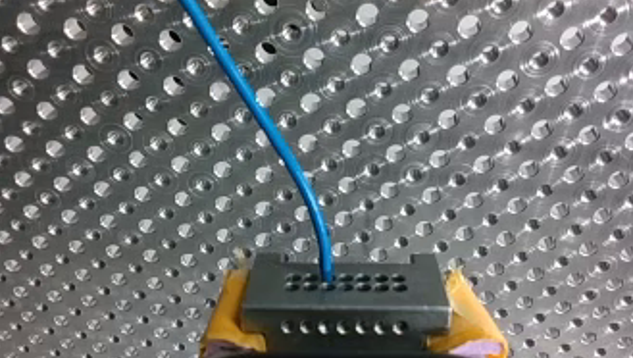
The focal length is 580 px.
distance from camera to the spot at pixel (526, 10)? A rough figure will do.
Approx. 9 inches
From where this photo was taken, how far away is the spot at pixel (272, 52)? A rough figure will do.
Approx. 10 inches
Compared with the spot at pixel (576, 33), is the spot at pixel (335, 212) closer to the camera? (Y/N)
N
Who's closer to the camera, the spot at pixel (291, 330) or the spot at pixel (520, 347)?
The spot at pixel (291, 330)
